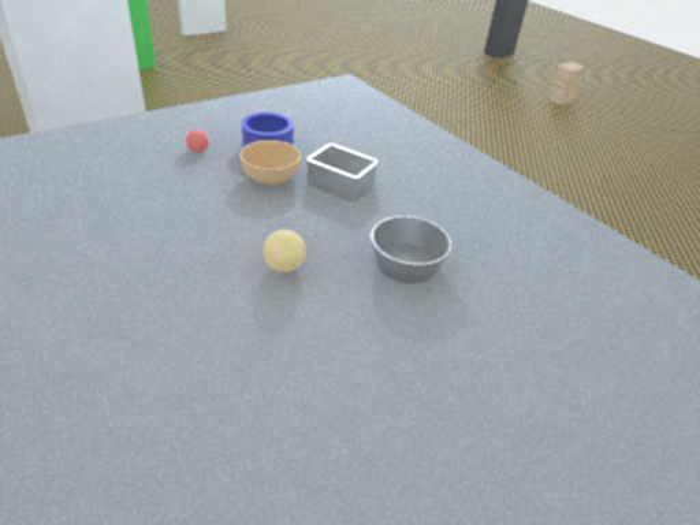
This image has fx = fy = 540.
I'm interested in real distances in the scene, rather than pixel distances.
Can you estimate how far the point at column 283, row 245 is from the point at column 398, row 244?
18.6 centimeters
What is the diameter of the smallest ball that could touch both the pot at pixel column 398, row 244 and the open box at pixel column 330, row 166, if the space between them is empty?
11.4 centimeters
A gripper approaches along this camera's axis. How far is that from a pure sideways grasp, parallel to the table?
39 degrees
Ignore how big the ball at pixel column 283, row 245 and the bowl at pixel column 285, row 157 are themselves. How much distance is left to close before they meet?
16.0 centimeters
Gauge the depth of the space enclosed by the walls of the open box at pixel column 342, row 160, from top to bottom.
4.3 centimeters
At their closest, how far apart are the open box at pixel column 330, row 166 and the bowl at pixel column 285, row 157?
1.3 centimeters
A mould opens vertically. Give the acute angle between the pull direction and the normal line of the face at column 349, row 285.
0 degrees
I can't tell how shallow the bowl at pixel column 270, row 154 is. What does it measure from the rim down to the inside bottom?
4.3 centimeters
